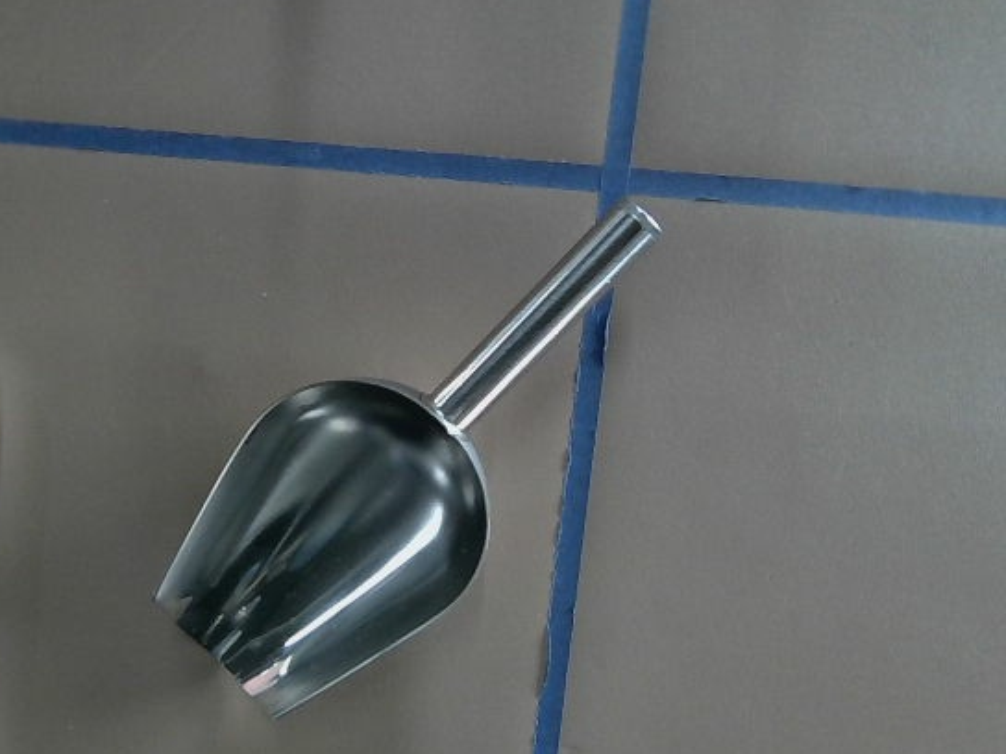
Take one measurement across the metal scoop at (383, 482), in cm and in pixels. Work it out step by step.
True size ≈ 23.5 cm
Edges: (213, 653), (650, 216)
Size in the image = √((650 - 213)² + (653 - 216)²) = 618 px
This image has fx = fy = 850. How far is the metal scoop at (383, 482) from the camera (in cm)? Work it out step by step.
Distance from the camera = focal length × true size / size in the image = 850 × 23.5 / 618 = 32.3 cm
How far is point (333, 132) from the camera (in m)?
0.340
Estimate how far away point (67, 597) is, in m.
0.365
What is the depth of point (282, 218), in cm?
34.5
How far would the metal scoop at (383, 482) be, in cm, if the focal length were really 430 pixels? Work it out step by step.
Distance from the camera = focal length × true size / size in the image = 430 × 23.5 / 618 = 16.4 cm
